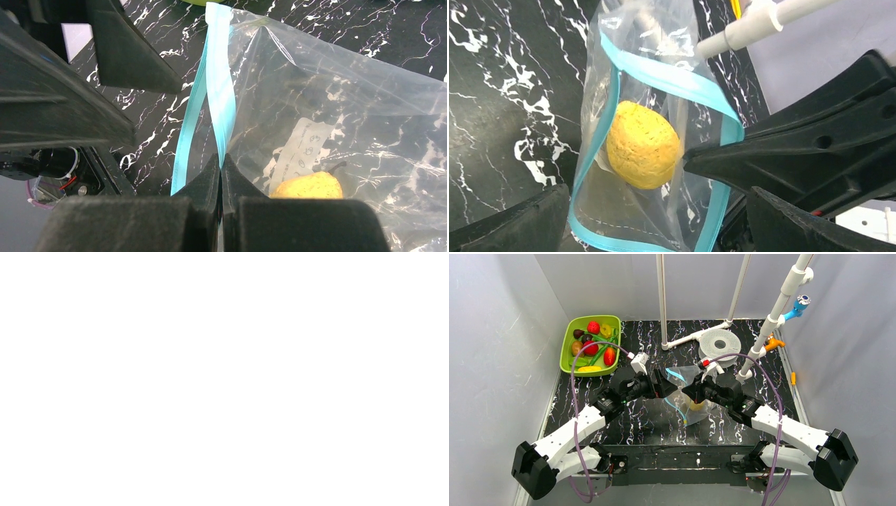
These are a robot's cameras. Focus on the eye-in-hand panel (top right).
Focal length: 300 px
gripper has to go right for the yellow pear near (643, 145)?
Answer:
No.
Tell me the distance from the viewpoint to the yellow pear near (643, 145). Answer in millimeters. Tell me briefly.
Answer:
Looks like 271 millimetres.
